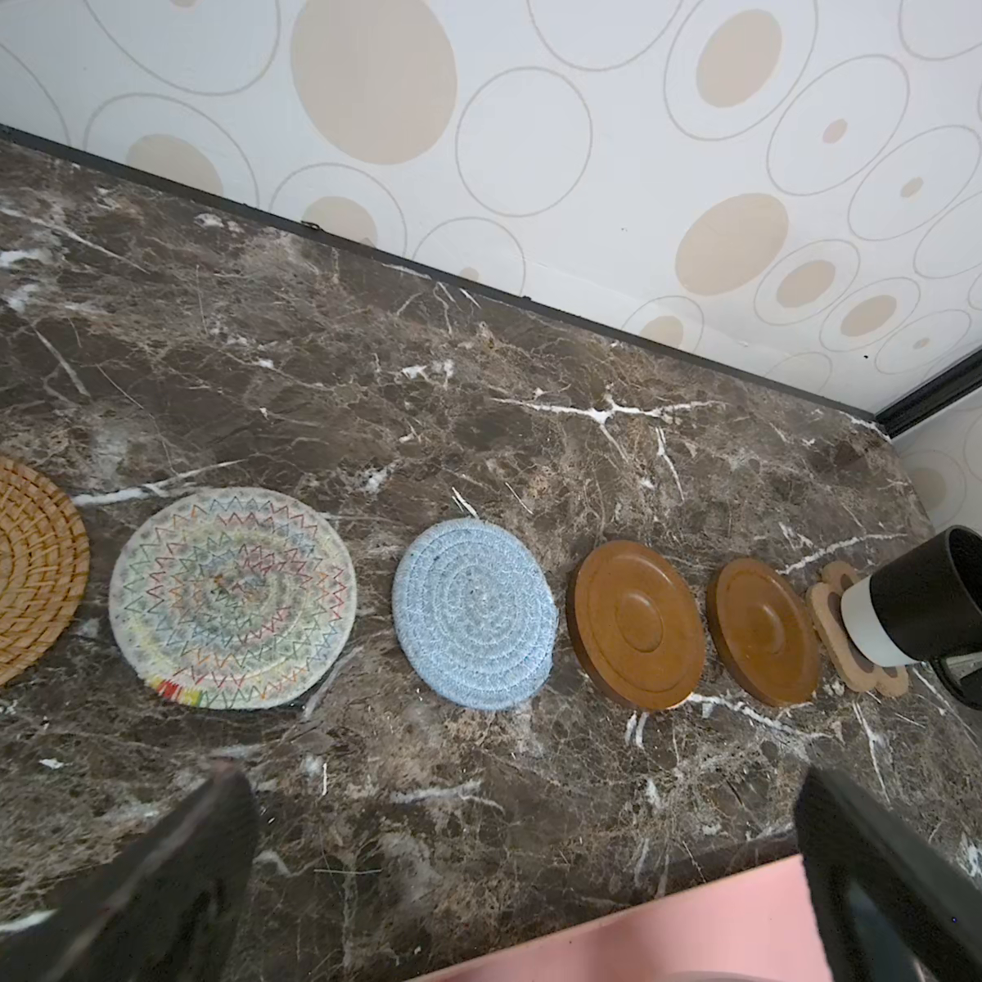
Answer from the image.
How far to the side of the end effector does the black cup @ (934, 596) lie? Reply in plain English.
30.8 cm to the right.
how far ahead of the gripper tips is the black cup @ (934, 596) along its axis
Reply in plain English.
Looks like 27.1 cm.
